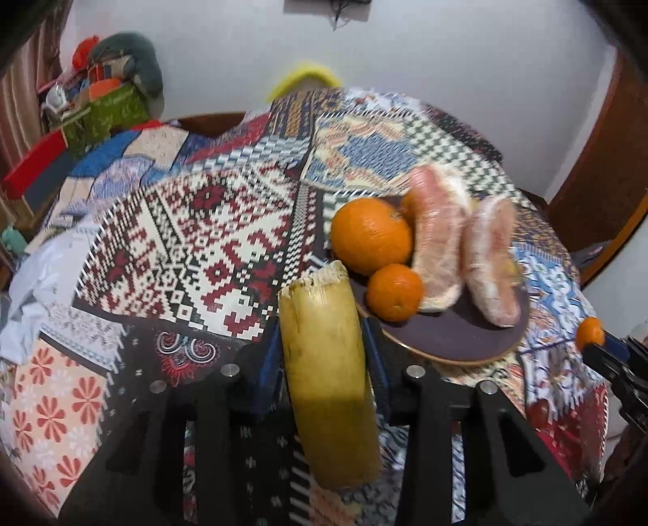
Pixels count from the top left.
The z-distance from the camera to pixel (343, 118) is 0.404 m.
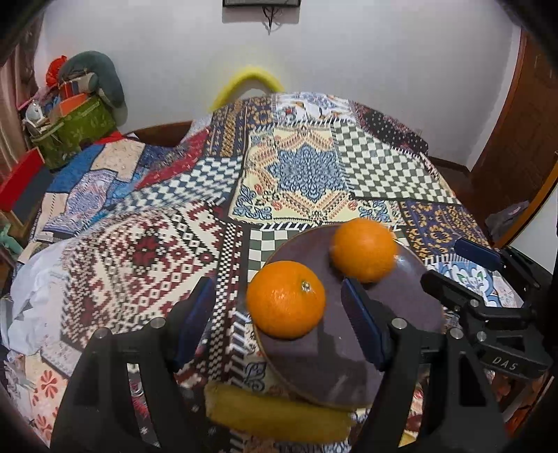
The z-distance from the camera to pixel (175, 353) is 0.055 m.
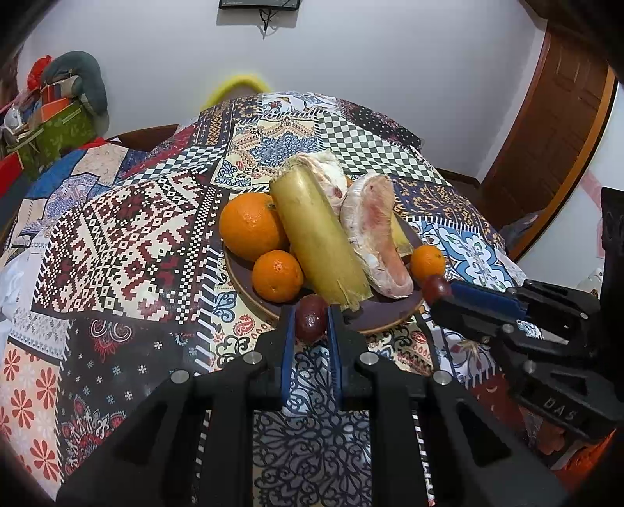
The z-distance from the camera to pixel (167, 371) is 0.122 m.
